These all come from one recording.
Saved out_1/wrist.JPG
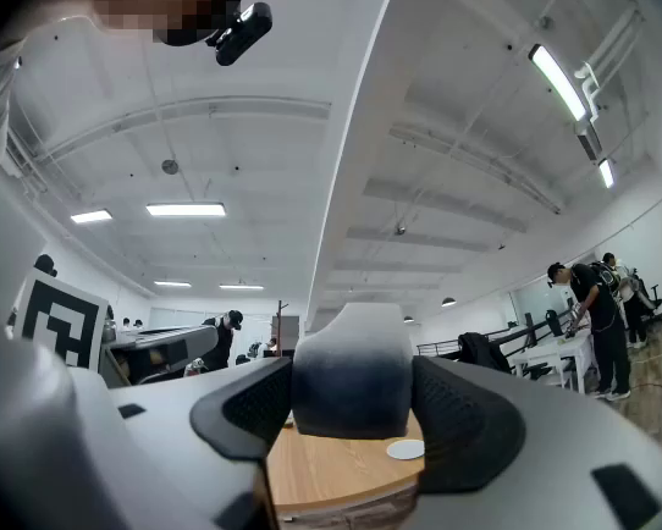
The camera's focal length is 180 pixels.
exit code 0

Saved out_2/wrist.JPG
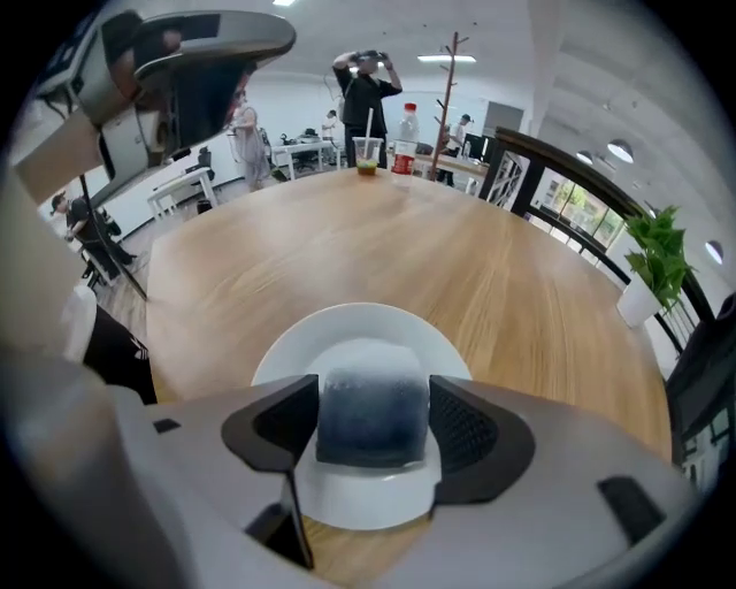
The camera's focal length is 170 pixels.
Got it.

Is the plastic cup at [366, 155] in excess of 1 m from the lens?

No.

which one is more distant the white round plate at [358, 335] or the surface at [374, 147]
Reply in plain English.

The surface at [374, 147] is farther.

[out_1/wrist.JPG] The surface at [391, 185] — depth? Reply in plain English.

It's 2.97 m away.

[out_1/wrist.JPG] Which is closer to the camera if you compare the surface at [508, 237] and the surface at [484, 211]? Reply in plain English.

That's the surface at [484, 211].

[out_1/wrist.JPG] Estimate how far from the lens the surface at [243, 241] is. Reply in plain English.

Its depth is about 4.42 m.

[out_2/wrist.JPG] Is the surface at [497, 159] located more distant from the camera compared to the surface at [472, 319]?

Yes.

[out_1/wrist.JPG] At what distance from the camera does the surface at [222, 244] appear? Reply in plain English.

It's roughly 4.51 m from the lens.

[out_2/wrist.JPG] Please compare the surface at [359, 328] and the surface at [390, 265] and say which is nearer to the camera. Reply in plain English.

The surface at [359, 328], by the look of it.

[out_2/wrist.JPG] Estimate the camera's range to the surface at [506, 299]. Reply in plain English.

It's about 0.19 m away.

